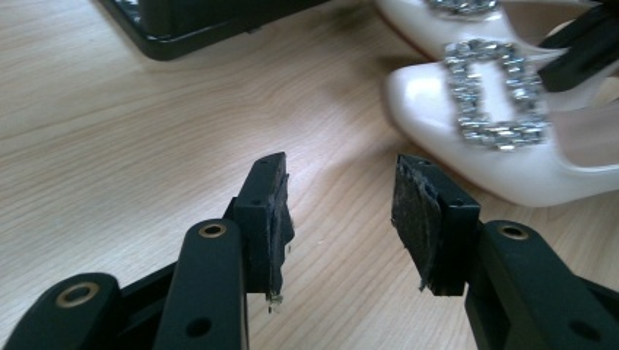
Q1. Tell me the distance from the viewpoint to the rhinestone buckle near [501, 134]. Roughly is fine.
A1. About 0.14 metres

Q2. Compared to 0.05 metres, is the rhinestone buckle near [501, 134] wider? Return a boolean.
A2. False

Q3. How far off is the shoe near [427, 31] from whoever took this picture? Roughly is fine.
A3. About 0.18 metres

